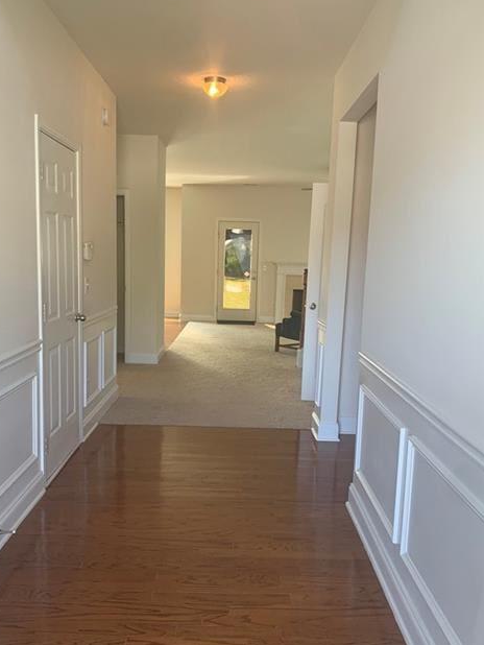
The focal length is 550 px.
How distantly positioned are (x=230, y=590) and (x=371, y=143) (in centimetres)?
297

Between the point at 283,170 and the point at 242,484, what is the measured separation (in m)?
6.16

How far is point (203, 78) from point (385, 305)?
2466 mm

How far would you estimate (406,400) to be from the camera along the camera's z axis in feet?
6.80

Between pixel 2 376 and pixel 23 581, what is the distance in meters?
0.86

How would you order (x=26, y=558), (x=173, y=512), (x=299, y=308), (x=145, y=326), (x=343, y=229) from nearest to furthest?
1. (x=26, y=558)
2. (x=173, y=512)
3. (x=343, y=229)
4. (x=145, y=326)
5. (x=299, y=308)

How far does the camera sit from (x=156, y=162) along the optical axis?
245 inches

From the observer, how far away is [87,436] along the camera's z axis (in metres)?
3.90

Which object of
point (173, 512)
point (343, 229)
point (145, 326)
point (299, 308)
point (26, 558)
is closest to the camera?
point (26, 558)

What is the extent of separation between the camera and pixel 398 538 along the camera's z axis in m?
2.09

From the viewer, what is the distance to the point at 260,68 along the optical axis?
3.80 meters

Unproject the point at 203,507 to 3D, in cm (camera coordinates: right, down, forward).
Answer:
(-20, 98, 287)

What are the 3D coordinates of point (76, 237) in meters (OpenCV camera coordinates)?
(-1.07, -0.55, 3.60)

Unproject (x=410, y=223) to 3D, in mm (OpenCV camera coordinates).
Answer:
(643, -375, 2148)

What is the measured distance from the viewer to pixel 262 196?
1046 centimetres

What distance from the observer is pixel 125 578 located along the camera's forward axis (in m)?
2.19

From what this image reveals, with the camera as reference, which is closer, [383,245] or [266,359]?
[383,245]

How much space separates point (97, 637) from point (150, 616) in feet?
0.67

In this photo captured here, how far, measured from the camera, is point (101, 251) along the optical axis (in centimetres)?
431

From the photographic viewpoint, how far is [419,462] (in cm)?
194

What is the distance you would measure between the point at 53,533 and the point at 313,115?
4078mm

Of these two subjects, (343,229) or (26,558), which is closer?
(26,558)

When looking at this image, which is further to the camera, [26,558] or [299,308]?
[299,308]
